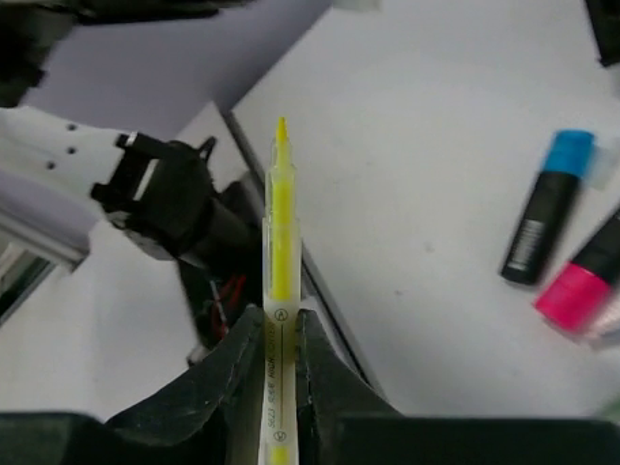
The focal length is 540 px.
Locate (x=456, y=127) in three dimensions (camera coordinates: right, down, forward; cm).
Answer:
(11.7, -8.4, 43.3)

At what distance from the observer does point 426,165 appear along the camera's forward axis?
432 mm

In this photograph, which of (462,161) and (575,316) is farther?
(462,161)

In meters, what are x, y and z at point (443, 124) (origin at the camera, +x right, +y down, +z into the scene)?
(0.109, -0.088, 0.442)

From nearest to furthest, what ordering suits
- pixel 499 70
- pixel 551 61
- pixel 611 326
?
pixel 611 326 < pixel 551 61 < pixel 499 70

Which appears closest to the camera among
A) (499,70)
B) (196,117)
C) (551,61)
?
(551,61)

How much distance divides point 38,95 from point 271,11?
307mm

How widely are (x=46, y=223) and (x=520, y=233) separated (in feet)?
2.119

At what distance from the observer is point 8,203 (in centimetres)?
70.9

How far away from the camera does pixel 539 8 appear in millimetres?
439

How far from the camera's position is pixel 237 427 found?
6.9 cm

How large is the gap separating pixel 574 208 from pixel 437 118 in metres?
0.153

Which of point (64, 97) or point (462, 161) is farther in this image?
point (64, 97)

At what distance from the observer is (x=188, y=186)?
16.84 inches

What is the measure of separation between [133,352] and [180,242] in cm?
19.0

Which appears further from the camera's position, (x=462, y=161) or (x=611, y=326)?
(x=462, y=161)

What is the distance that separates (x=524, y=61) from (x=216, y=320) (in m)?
0.338

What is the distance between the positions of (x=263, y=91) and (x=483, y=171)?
356 millimetres

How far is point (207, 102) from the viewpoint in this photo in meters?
0.726

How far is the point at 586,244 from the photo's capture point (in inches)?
11.95

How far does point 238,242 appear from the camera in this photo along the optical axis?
1.598ft

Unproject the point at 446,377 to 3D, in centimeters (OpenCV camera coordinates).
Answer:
(8.5, 9.0, 32.9)

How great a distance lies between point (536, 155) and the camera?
37.0cm
